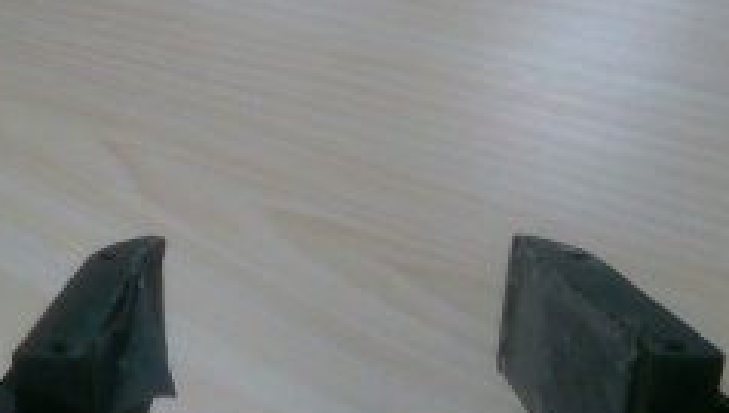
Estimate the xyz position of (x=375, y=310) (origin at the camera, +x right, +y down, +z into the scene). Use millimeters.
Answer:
(3, 33, 212)

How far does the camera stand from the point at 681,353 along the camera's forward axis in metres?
0.074

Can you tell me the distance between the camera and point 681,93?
277 mm

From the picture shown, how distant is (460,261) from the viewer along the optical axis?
224 mm

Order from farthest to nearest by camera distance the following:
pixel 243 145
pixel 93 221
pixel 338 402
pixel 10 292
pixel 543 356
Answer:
1. pixel 243 145
2. pixel 93 221
3. pixel 10 292
4. pixel 338 402
5. pixel 543 356

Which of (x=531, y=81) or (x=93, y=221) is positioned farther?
(x=531, y=81)

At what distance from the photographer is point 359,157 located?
25.9 centimetres

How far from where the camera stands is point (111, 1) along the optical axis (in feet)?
1.133

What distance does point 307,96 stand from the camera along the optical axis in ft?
0.934

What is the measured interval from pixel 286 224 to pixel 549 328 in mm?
153

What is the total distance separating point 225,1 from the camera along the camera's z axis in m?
0.339

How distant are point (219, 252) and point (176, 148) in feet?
0.199

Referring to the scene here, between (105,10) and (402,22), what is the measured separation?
155mm

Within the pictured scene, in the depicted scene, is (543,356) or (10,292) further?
(10,292)

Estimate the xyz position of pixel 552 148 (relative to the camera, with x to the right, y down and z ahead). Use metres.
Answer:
(0.068, -0.021, 0.258)

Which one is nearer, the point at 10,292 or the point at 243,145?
the point at 10,292

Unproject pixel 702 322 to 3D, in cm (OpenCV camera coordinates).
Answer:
(9.8, 3.4, 20.7)

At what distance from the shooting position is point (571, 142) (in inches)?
10.26

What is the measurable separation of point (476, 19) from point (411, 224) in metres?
0.127

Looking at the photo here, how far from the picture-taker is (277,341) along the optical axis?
20.4 centimetres

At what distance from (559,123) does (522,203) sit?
0.045m

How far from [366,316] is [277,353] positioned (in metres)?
0.030

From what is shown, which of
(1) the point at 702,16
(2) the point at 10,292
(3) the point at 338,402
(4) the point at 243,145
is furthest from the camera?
(1) the point at 702,16
